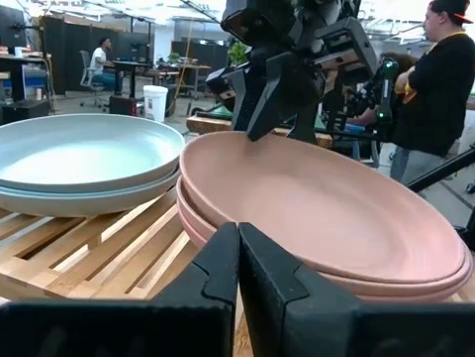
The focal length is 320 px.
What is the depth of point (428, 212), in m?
0.240
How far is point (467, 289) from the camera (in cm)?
52.0
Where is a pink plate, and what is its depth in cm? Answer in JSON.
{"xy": [359, 227], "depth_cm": 25.6}
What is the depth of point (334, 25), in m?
0.249
